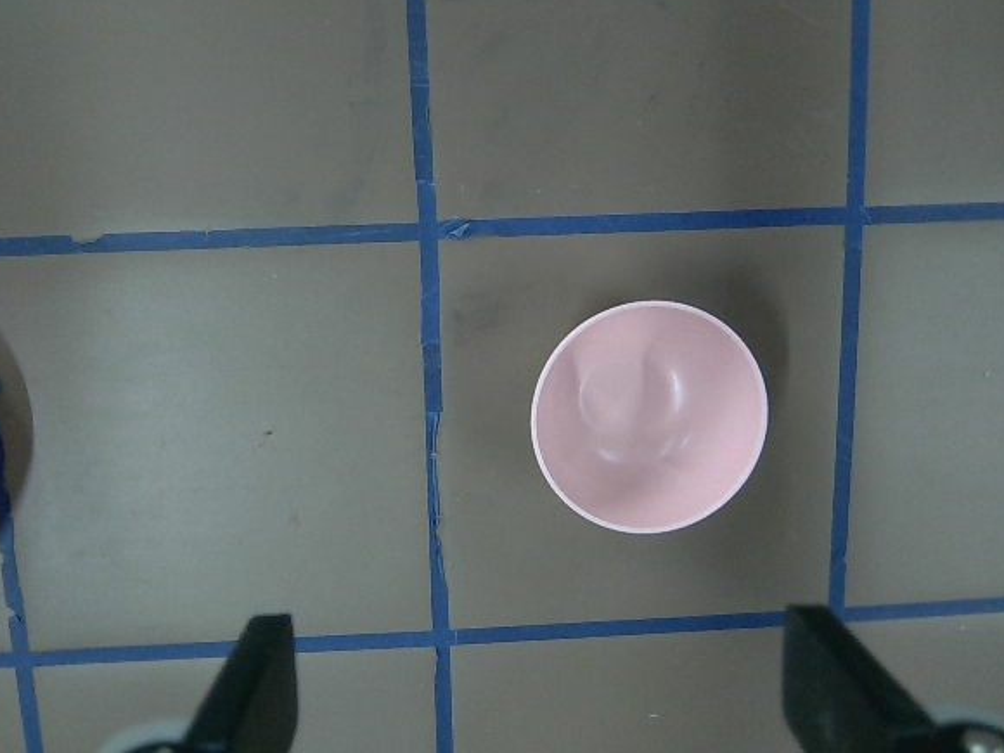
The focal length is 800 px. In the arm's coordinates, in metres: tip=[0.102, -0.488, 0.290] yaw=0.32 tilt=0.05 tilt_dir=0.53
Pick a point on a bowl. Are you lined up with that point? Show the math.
Bowl: at (650, 402)
Spot straight below the gripper: (474, 395)
Error right in the picture ≈ 0.098 m
Error up in the picture ≈ -0.006 m
Picture right, in the arm's axes = (cos(yaw), sin(yaw)) = (cos(0.32), sin(0.32)) = (0.949, 0.315)
Picture up, in the arm's axes = (-sin(yaw), cos(yaw)) = (-0.315, 0.949)
Move = error right × picture right + error up × picture up = 0.098 × (0.949, 0.315) + (-0.006) × (-0.315, 0.949) = (0.095, 0.025) m
New position = tip + move = (0.102, -0.488) + (0.095, 0.025) = (0.197, -0.463) m
Length of the move = √(0.095² + 0.025²) = 0.098 m
Lined up (within 0.02 m)? 0.098 ≥ 0.02, so no
